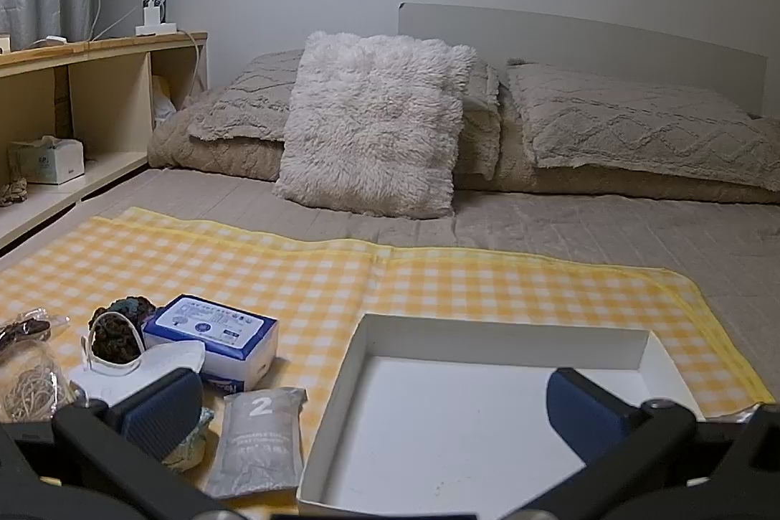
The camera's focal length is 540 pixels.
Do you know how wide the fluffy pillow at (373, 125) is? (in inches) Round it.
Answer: approximately 14 inches
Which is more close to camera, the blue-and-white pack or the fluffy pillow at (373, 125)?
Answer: the blue-and-white pack
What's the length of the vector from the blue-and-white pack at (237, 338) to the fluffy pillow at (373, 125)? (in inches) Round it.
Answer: approximately 23 inches
